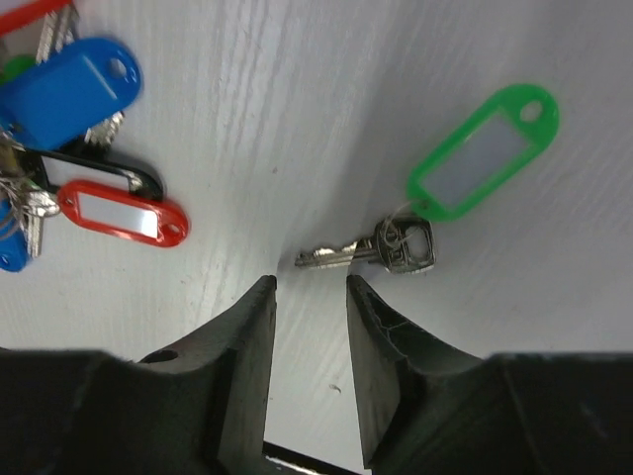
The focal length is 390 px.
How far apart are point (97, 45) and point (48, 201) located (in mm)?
66

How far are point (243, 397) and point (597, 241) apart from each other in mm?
119

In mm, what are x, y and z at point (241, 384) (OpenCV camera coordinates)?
(-15, 29, 76)

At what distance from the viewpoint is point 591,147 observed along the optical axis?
4.28 inches

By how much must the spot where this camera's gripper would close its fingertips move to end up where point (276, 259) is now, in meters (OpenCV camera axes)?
(-0.014, -0.009, 0.003)

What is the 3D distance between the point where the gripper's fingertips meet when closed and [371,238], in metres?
0.029

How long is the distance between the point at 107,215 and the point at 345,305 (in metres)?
0.100

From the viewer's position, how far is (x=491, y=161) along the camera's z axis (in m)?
0.116

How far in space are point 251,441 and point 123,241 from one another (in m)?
0.110

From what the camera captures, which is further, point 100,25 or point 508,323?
point 508,323

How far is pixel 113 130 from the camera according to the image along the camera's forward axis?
0.437ft

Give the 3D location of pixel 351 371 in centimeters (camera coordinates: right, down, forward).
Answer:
(1.6, 6.2, 18.0)

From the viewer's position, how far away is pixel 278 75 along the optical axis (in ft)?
0.375

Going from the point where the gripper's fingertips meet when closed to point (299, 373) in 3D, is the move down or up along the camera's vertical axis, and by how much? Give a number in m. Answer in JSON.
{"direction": "down", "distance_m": 0.049}

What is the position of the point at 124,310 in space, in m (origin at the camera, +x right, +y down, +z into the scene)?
(-0.094, 0.035, 0.187)

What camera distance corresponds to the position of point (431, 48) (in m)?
0.103

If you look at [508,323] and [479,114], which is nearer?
[479,114]

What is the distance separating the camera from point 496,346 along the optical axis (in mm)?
155

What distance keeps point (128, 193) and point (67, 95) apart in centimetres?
3.7

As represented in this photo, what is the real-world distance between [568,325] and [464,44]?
0.109 m

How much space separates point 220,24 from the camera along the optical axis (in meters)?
0.110

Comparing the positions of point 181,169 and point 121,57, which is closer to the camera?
point 121,57

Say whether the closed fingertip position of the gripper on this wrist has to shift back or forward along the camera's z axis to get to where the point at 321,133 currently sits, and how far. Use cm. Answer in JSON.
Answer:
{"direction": "back", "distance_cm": 2.8}

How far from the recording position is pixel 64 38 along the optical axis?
11.9 cm

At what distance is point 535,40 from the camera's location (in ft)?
0.320
